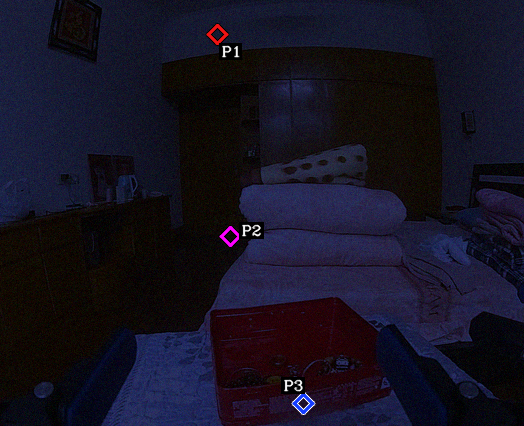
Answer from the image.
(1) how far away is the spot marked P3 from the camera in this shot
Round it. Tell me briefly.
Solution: About 0.3 meters from the camera.
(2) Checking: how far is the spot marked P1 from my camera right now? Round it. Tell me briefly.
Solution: 3.6 meters from the camera.
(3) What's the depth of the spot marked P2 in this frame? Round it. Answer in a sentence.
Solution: Its depth is about 4.0 meters.
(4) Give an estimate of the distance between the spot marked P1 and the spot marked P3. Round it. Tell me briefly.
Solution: Around 4.3 meters.
